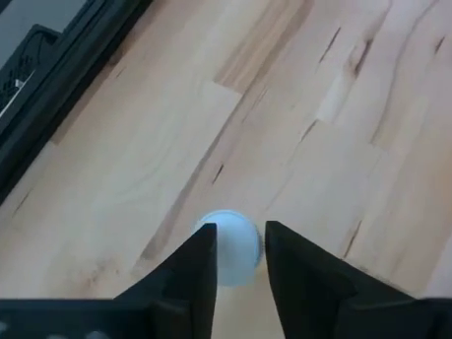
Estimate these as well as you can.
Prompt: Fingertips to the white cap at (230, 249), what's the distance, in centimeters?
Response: ~0.6 centimeters.

